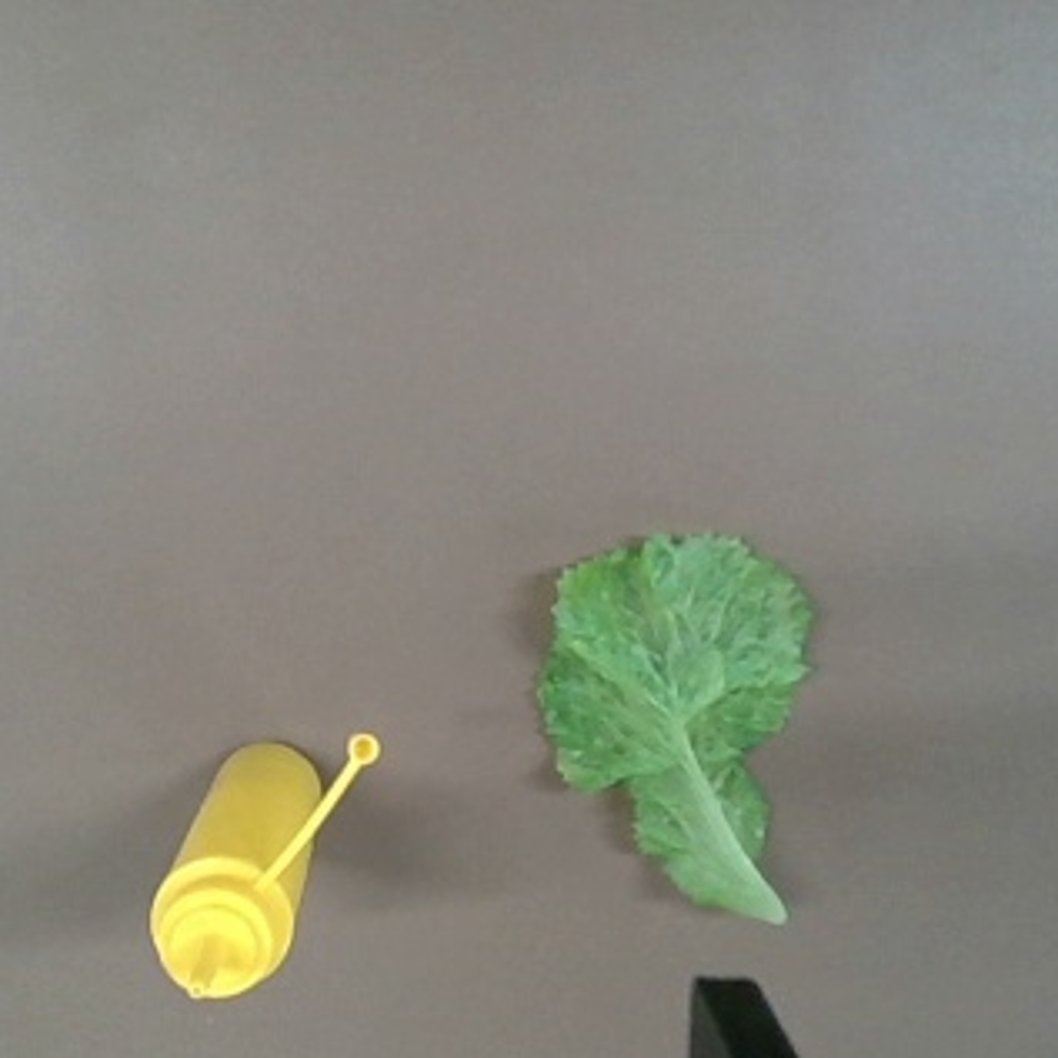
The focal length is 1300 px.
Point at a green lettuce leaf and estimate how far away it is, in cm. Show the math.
Location: (679, 652)
Edges: (655, 858), (686, 539)
Span in the image = sqrt((686 - 655)^2 + (858 - 539)^2) = 321 px
Real span: about 13.8 cm
Depth = focal length * real span / span in the image = 1300 * 13.8 / 321 = 55.9 cm
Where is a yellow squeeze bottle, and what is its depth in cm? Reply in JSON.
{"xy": [235, 886], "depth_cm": 42.3}
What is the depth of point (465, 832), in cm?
57.0
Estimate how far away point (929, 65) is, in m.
0.524
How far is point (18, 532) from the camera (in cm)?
55.0
